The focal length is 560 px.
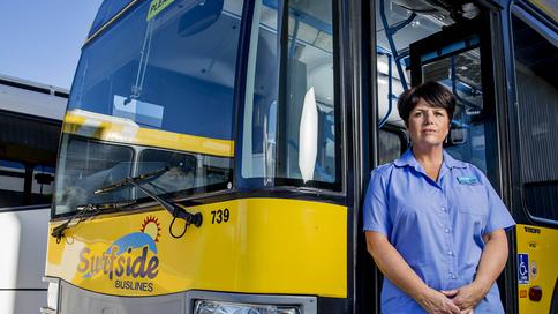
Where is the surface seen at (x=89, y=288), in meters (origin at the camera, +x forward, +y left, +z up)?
(2.96, 1.00, -0.69)

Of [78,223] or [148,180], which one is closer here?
[148,180]

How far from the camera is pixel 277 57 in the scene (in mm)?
2241

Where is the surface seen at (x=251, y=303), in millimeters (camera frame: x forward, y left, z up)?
(2053, 99, -532)

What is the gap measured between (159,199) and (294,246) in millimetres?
670

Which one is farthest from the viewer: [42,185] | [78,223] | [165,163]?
[42,185]

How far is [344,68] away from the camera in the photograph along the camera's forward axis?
2.34 m

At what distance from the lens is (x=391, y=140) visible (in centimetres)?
512

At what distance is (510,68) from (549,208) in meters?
0.89

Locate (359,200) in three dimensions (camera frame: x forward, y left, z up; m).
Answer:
(2.28, -0.32, -0.17)

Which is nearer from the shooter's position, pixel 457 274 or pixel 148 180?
pixel 457 274

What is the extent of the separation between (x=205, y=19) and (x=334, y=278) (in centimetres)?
140

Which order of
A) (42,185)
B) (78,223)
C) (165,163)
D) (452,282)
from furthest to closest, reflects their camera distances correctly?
(42,185) > (78,223) > (165,163) > (452,282)

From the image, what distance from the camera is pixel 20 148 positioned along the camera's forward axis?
5.50 m

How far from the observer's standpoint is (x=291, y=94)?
2.23 meters

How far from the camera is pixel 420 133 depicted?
234 cm

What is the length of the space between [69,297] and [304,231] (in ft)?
5.67

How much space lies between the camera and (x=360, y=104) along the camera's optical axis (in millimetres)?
2357

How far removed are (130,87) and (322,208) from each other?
1.47 m

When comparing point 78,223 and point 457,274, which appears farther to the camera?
point 78,223

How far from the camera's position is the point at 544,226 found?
10.6ft

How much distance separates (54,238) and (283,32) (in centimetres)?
208

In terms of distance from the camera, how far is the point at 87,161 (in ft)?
11.0
